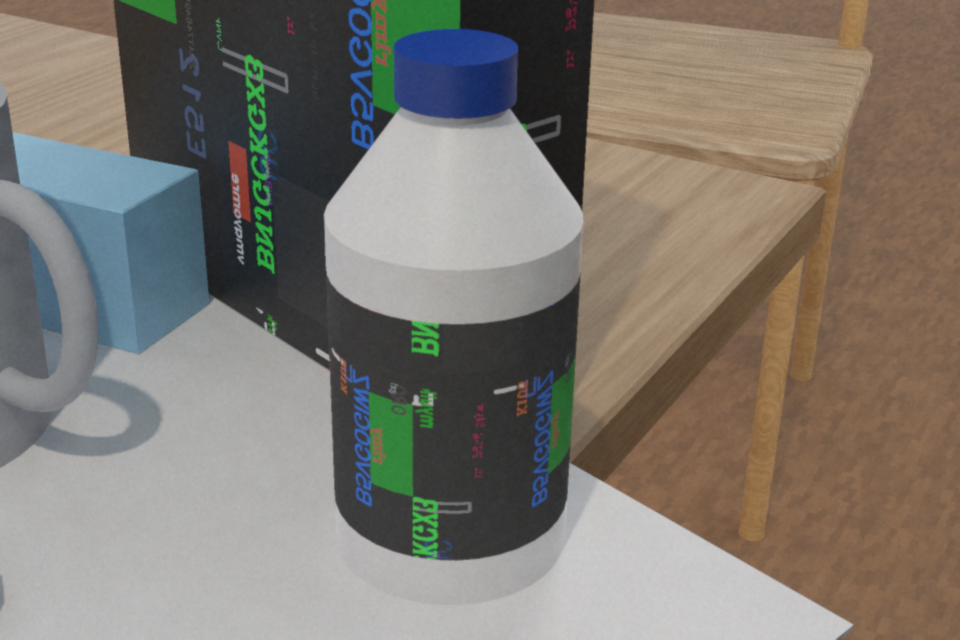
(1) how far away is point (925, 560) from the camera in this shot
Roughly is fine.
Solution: About 151 centimeters.
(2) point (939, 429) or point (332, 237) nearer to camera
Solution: Point (332, 237).
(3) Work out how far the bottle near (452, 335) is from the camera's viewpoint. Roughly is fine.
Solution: About 33 centimeters.
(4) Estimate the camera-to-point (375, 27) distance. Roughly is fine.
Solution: About 40 centimeters.
